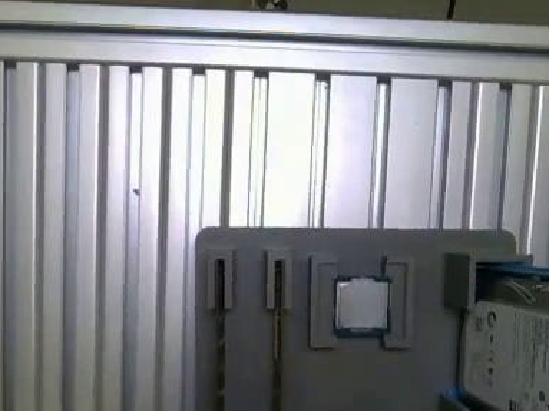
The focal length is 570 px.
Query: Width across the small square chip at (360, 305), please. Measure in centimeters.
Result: 3.3 centimeters
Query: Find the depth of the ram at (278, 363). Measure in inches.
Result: 14.3 inches
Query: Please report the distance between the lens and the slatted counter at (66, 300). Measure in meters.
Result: 0.370 meters
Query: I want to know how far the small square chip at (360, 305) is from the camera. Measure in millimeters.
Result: 353 millimeters
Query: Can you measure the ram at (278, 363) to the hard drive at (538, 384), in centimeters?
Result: 14.9 centimeters
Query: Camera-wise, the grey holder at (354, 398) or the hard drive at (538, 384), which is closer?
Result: The hard drive
